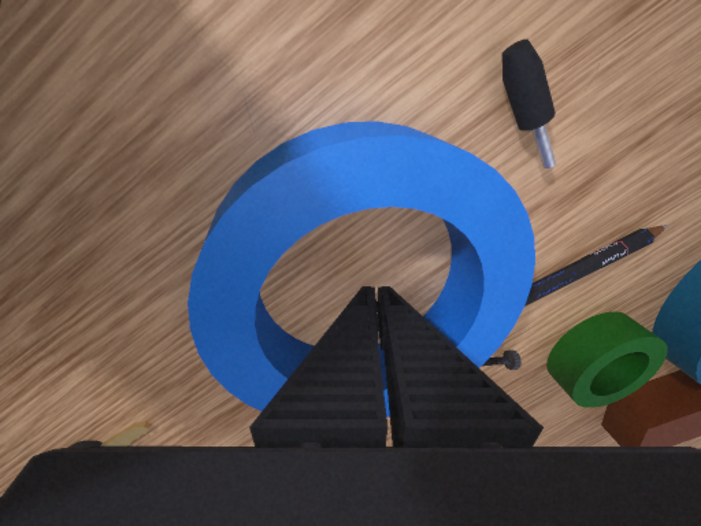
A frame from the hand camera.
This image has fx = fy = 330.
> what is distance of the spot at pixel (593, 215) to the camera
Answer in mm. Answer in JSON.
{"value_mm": 135}
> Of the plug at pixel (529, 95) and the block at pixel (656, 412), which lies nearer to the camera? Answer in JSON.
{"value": "plug"}
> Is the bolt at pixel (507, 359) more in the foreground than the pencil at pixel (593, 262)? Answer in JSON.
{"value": false}
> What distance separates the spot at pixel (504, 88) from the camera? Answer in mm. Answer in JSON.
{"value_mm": 102}
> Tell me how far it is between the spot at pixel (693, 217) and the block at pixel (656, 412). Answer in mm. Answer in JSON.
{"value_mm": 128}
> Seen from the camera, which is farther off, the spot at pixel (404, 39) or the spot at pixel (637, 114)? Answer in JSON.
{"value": "spot at pixel (637, 114)"}
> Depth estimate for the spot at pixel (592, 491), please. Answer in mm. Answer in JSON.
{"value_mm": 53}
